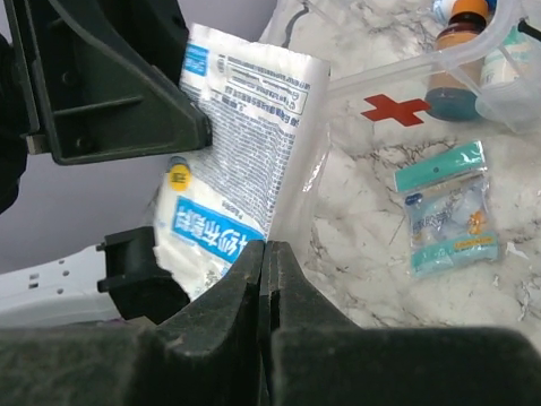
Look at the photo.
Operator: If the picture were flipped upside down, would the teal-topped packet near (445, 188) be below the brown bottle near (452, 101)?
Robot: no
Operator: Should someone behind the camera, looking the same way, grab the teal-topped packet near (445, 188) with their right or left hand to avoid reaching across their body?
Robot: right
